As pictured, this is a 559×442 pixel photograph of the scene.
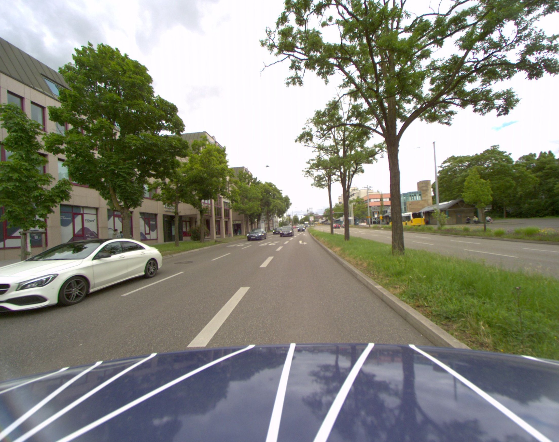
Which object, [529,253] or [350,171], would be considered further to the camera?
[350,171]

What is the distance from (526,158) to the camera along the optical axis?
4882cm

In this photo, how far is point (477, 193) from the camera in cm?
1884

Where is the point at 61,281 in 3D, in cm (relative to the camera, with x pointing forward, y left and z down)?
(524, 463, 130)

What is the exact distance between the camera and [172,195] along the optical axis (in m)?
20.1

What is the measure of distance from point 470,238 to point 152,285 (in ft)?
77.5

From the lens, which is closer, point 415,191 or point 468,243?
point 468,243

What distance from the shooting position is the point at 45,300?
4926 millimetres

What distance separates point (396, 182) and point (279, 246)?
12.0 meters

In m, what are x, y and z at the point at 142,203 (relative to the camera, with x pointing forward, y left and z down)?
(13.91, 7.78, -0.96)

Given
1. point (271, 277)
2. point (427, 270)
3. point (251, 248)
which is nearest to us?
point (427, 270)

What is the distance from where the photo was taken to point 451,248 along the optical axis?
13269 mm

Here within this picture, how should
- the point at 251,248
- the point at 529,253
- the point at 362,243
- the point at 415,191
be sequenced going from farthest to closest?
the point at 415,191
the point at 251,248
the point at 362,243
the point at 529,253

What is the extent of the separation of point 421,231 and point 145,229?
32.7m

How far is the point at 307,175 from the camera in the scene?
740 inches

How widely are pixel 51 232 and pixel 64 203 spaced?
34.5ft

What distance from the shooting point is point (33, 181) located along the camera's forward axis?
859 cm

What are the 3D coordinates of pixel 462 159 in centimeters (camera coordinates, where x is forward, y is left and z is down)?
(3693, -3061, -1020)

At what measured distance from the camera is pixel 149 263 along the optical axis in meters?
8.06

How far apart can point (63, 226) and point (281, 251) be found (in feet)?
53.1

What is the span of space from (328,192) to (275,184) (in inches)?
1776

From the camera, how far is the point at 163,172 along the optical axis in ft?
54.6

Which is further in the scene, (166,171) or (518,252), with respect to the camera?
(166,171)
